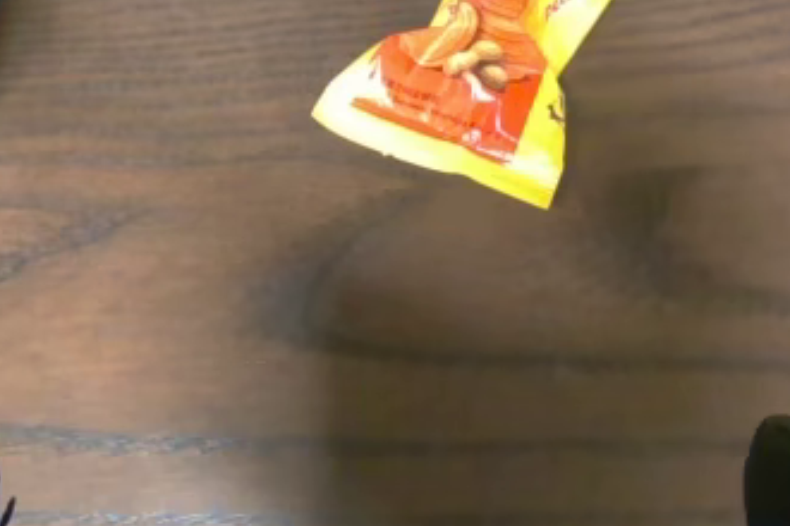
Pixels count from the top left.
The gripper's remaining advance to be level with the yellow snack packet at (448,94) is twelve centimetres.
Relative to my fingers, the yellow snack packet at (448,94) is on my right.
